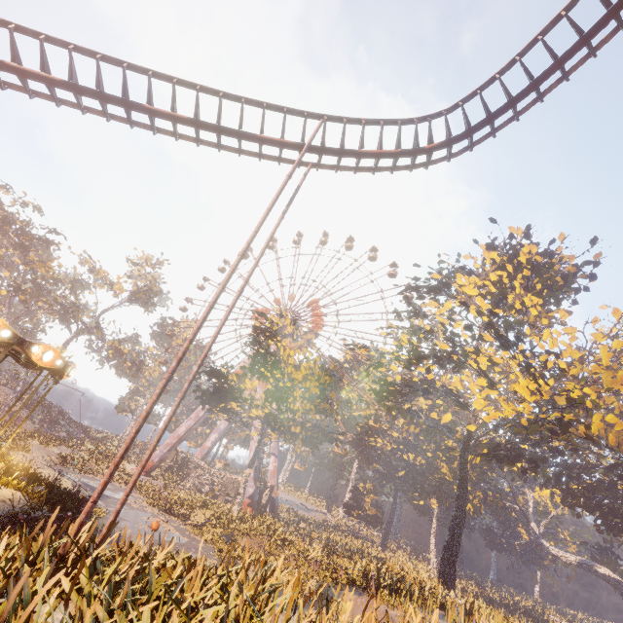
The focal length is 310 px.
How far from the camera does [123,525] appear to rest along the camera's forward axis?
16781 mm

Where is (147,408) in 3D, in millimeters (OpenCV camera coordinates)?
(-3632, 2145, 6898)

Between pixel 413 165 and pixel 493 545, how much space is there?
7916cm

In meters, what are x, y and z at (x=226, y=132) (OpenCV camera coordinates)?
(-3.55, -7.44, 12.98)

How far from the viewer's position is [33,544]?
17.7ft

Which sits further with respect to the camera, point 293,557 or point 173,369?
point 293,557

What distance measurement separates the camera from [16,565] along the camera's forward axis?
189 inches

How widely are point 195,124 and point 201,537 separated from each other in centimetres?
2421

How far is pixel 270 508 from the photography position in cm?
4028

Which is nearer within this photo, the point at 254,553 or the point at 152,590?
the point at 152,590

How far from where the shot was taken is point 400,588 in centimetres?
1416

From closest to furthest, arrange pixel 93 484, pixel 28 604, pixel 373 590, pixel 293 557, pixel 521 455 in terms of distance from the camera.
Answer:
pixel 28 604 → pixel 373 590 → pixel 293 557 → pixel 93 484 → pixel 521 455

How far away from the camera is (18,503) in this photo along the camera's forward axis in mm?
9633

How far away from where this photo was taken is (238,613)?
198 inches

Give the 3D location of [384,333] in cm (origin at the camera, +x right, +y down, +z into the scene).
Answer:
(634, 189, 2688)

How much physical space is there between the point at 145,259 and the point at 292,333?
1833 inches

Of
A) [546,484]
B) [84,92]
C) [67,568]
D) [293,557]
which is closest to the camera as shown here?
[67,568]

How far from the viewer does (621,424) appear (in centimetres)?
1947

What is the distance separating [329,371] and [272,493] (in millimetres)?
20755

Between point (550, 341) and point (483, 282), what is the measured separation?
31.7ft

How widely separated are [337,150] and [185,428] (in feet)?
129

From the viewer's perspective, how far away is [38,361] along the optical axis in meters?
9.95

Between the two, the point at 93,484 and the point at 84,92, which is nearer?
the point at 84,92
